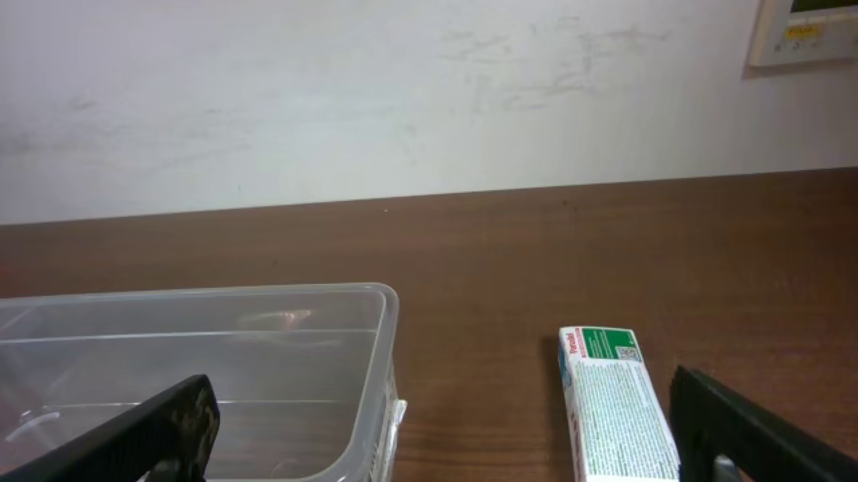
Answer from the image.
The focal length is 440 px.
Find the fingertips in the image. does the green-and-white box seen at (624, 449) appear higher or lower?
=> The green-and-white box seen at (624, 449) is lower in the image.
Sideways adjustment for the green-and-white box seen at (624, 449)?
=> About 10.6 centimeters right, I think.
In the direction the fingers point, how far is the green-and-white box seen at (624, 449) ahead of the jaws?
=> 9.3 centimeters from the fingertips.
